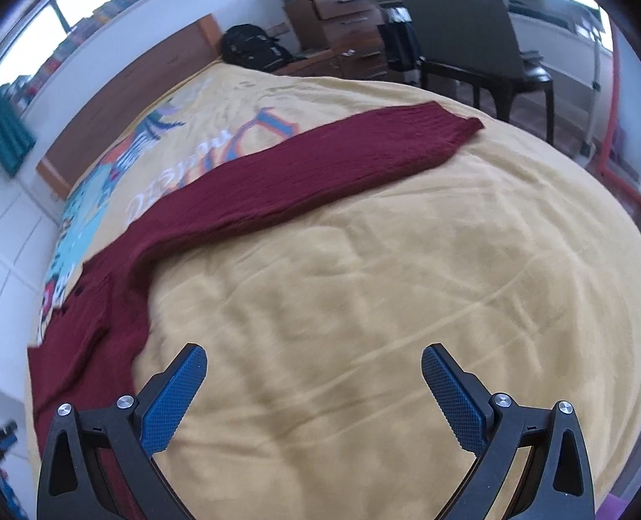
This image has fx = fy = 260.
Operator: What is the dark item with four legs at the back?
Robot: It is a chair.
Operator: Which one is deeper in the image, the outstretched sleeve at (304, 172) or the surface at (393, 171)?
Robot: outstretched sleeve at (304, 172)
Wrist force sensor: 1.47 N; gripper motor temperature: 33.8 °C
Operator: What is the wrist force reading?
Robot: The wrist force reading is 1.47 N.
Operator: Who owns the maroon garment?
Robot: I can't tell from the photo who owns it.
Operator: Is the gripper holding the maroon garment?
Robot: No, it isn't.
